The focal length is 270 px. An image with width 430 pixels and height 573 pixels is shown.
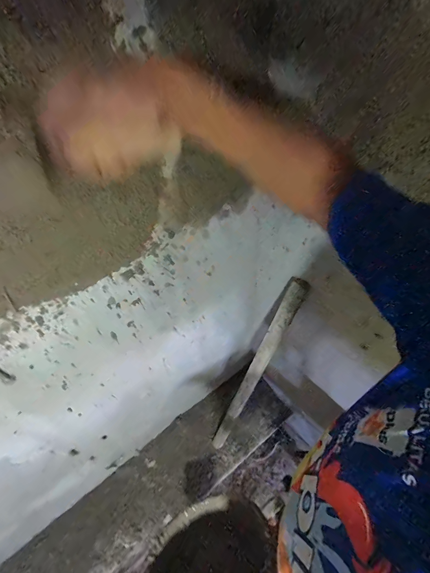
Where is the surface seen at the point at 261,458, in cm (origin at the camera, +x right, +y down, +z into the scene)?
(40.6, 149.0, 234.7)

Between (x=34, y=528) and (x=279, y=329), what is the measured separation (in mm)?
1826

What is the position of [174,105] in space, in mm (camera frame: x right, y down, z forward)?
(-88, -396, 594)

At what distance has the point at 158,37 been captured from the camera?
51.9 centimetres

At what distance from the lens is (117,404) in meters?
1.46

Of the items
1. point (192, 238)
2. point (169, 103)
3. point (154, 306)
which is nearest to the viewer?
point (169, 103)

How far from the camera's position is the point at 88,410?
1.23m

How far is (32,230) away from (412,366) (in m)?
0.70

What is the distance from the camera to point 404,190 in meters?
0.57

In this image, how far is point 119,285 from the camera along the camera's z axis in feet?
2.78

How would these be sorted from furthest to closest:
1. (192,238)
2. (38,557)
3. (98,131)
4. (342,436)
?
(38,557), (192,238), (342,436), (98,131)

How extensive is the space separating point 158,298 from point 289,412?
171.9 centimetres

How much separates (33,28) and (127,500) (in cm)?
225.2

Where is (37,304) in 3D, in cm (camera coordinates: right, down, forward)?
(-46.2, 4.6, 70.4)

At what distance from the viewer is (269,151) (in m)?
0.37

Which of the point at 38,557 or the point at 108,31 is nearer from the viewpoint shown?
the point at 108,31

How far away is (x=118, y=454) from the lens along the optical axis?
149.6 centimetres

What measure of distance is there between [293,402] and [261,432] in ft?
1.11

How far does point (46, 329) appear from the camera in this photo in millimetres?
773

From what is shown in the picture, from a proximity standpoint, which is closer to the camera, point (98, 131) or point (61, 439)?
point (98, 131)

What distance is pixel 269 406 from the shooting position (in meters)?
2.15

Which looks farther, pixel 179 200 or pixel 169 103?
pixel 179 200

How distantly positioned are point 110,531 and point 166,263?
1.88 m
